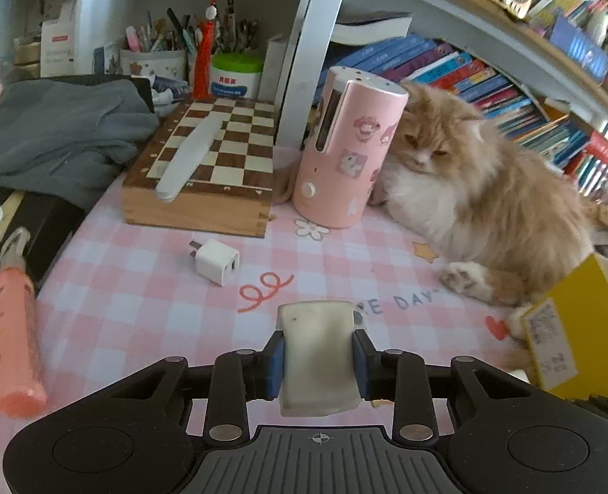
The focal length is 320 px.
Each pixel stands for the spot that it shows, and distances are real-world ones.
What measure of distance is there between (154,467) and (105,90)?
0.433 m

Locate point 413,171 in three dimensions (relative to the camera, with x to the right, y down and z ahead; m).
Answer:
(0.133, -0.093, 0.373)

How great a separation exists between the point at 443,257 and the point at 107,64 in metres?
0.661

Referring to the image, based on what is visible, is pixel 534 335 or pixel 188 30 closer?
pixel 534 335

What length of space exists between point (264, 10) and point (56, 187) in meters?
0.521

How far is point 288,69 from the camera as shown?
439mm

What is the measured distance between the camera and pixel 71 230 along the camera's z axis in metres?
0.271

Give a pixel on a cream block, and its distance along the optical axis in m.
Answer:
(317, 359), 0.129 m

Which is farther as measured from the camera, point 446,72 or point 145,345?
point 446,72

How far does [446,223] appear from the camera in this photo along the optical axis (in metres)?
0.368

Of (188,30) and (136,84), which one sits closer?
(136,84)

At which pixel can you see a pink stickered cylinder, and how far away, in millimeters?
[347,150], 290 millimeters

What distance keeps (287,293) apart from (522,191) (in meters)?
0.309

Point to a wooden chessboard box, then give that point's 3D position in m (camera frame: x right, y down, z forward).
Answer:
[208, 176], at (-0.090, -0.066, 0.291)

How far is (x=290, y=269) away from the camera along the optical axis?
29.5cm

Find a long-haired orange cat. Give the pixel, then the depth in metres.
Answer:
(486, 203), 0.348 metres

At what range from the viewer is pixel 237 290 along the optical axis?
0.264 meters

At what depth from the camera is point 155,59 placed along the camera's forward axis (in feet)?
1.575

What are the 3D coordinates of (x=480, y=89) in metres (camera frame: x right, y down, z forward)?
(0.309, -0.286, 0.469)

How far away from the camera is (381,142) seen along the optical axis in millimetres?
290

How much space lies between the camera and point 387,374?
3.79 inches

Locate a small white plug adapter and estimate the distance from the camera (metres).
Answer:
(215, 262), 0.249 metres
